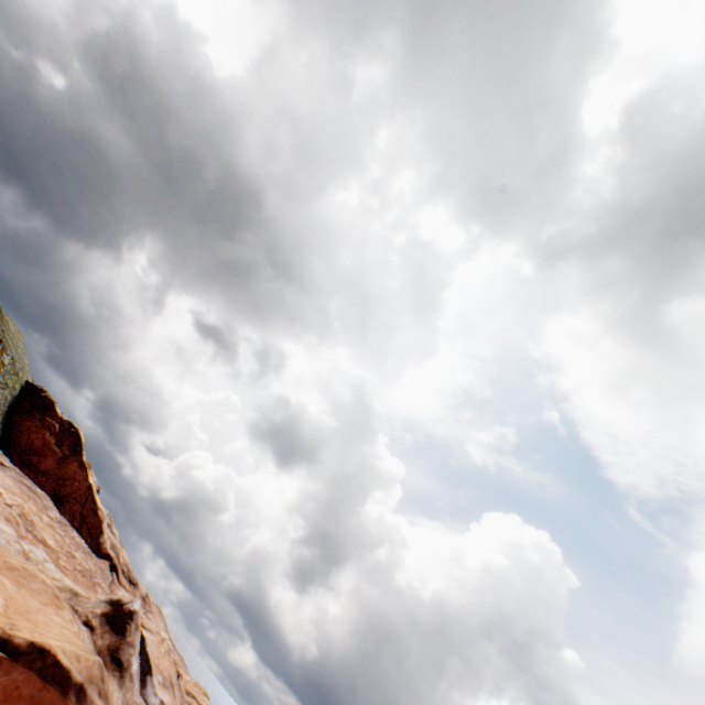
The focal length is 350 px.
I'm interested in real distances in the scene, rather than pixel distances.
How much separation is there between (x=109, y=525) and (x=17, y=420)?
93.7ft

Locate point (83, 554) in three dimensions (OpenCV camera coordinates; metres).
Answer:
(-23.38, 17.54, 30.59)

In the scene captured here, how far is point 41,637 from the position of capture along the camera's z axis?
9.03 metres

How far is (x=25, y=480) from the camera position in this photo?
32.1m

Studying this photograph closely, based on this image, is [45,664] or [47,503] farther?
[47,503]

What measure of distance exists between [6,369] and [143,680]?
127 ft

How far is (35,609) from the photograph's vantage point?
1056 cm

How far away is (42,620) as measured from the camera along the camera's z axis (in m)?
10.4

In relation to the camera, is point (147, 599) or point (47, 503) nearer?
point (47, 503)

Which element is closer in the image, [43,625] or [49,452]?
[43,625]

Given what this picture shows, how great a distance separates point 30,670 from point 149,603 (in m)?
59.0

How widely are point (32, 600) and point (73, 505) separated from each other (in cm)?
4354

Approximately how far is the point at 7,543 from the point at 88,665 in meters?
10.4

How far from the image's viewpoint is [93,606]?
22375 mm

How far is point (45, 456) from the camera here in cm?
4431

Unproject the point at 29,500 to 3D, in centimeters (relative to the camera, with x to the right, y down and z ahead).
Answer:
(-2726, 1249, 2972)

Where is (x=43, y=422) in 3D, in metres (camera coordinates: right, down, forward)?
(-40.46, 9.16, 46.16)

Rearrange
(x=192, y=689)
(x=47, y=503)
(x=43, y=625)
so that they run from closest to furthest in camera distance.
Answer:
1. (x=43, y=625)
2. (x=47, y=503)
3. (x=192, y=689)

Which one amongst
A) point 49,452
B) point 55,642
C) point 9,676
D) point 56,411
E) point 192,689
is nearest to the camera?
point 9,676

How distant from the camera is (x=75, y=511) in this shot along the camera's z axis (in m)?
44.7

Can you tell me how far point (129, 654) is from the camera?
71.1 ft

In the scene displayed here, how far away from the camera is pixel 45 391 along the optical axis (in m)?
48.5

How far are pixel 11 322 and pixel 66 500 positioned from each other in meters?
27.5
